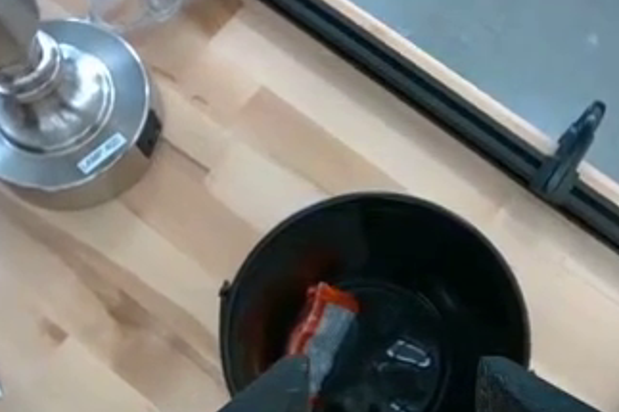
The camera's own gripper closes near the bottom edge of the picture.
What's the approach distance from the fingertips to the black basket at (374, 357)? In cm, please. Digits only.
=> 27.2
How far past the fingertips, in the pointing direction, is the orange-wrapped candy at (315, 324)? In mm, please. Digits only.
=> 265
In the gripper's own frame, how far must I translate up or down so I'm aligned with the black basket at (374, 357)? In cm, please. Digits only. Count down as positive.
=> 13.2
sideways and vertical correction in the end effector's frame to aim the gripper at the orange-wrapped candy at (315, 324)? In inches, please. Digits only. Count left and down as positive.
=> (1.4, 4.2)
